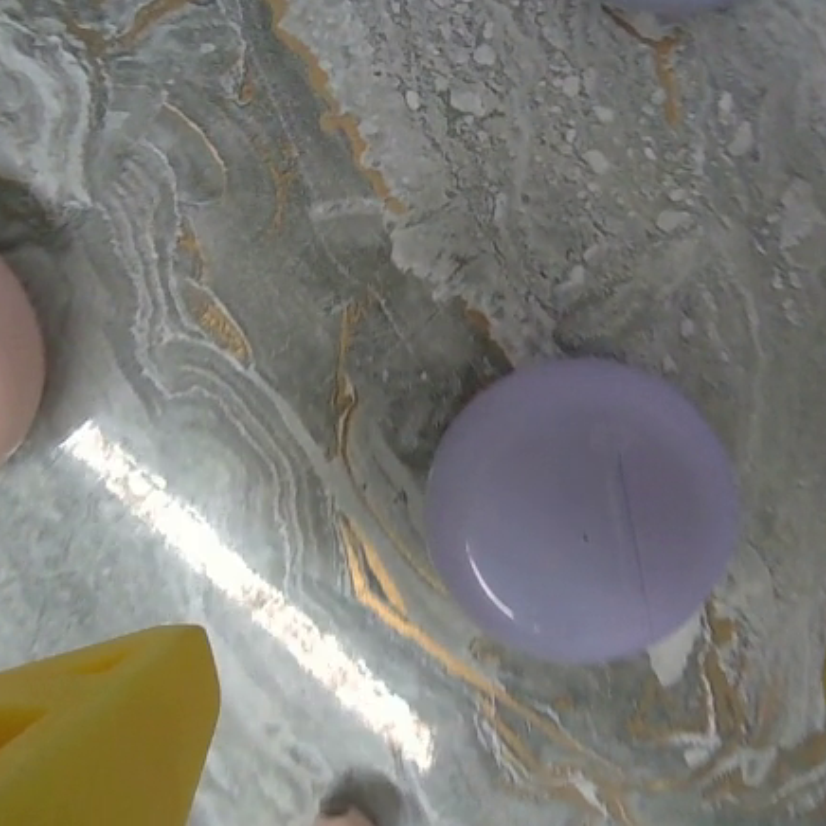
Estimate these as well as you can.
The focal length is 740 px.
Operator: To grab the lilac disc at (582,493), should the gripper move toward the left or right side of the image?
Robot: right
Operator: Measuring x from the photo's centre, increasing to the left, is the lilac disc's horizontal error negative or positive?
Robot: negative
